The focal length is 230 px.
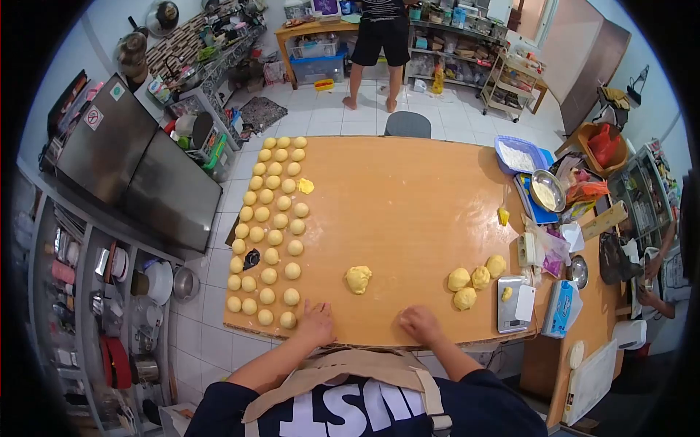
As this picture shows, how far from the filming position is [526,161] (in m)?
0.68

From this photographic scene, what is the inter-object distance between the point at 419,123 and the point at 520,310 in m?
1.10

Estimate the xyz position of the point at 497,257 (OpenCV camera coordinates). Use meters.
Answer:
(0.436, 0.095, 0.584)

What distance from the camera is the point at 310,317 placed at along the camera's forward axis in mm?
493

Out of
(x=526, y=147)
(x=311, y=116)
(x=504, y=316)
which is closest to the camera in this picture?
(x=504, y=316)

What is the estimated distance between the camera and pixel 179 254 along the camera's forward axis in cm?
128.4

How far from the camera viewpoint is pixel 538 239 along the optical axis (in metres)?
0.58

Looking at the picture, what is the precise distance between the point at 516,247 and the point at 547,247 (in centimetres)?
12.3

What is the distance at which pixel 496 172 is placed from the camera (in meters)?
0.72

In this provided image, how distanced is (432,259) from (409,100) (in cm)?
189.4

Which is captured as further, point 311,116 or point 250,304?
point 311,116

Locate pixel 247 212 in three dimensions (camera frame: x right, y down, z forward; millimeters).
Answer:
(-365, -49, 696)

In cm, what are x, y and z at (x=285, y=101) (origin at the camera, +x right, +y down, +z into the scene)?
(-73.6, -131.7, 200.7)

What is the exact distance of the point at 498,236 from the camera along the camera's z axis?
2.060 ft

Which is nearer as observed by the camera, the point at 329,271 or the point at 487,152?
the point at 329,271

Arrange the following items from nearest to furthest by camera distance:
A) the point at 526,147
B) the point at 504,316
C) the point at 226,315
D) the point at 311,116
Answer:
the point at 504,316 → the point at 226,315 → the point at 526,147 → the point at 311,116

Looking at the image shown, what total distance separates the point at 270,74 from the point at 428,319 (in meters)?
2.66

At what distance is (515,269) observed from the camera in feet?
1.91

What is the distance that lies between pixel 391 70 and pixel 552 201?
5.098 feet

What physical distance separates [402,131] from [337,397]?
1.26m

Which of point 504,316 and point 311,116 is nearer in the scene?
point 504,316

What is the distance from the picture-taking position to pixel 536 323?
1.649ft

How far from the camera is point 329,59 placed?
1.76m
